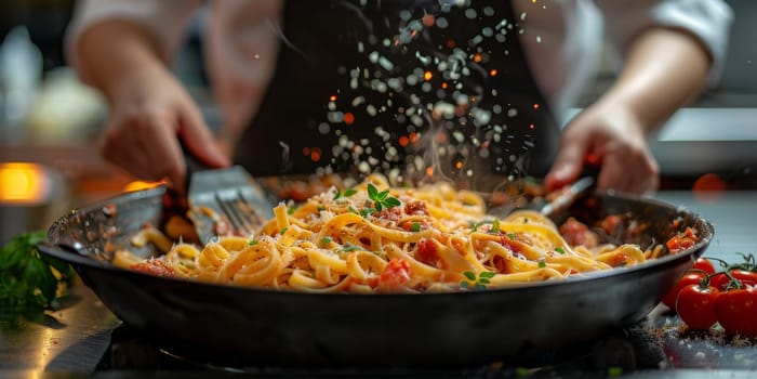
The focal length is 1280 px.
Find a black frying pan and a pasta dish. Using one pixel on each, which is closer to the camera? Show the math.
Black frying pan: at (369, 313), depth ≈ 62.1 cm
Pasta dish: at (389, 245), depth ≈ 72.2 cm
Comparison: 62.1 < 72.2
Closer to the camera: black frying pan
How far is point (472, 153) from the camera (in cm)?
89.1
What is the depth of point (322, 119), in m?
1.009
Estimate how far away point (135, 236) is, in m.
0.839
